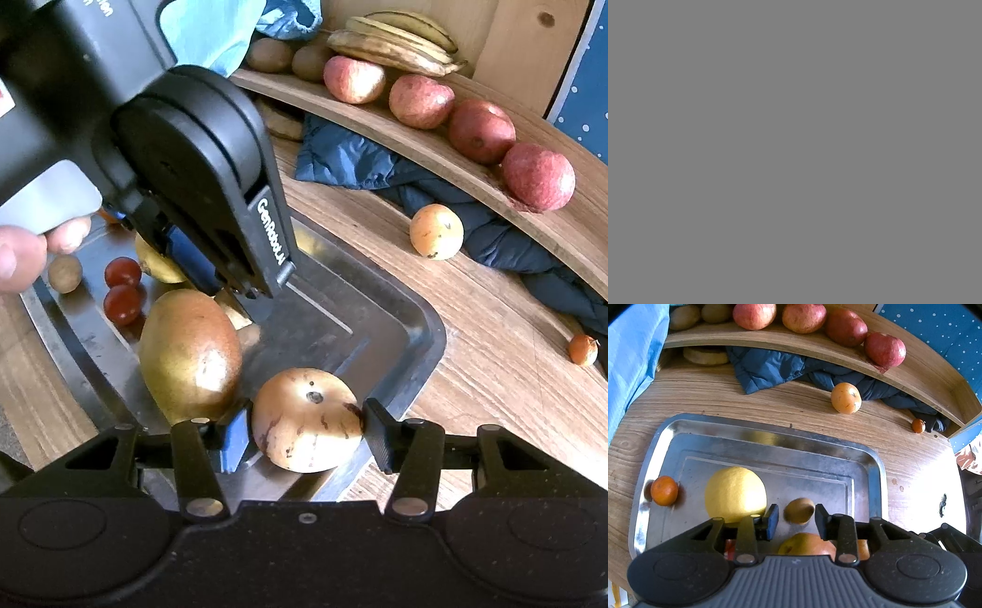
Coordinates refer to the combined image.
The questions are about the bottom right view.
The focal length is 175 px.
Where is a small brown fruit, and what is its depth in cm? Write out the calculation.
Pixel: (799, 511)
Opposite edges: (797, 524), (801, 497)
Apparent size = √((801 - 797)² + (524 - 497)²) = 27 px
Real size ≈ 2.8 cm
Depth = focal length × real size / apparent size = 175 × 2.8 / 27 = 18.1 cm
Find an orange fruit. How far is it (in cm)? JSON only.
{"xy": [846, 400], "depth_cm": 21.7}
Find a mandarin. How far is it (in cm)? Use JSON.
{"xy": [663, 490], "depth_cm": 13.6}
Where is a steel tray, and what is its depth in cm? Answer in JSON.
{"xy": [770, 428], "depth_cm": 19.7}
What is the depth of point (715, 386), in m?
0.223
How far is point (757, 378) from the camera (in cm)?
22.4
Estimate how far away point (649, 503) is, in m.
0.143
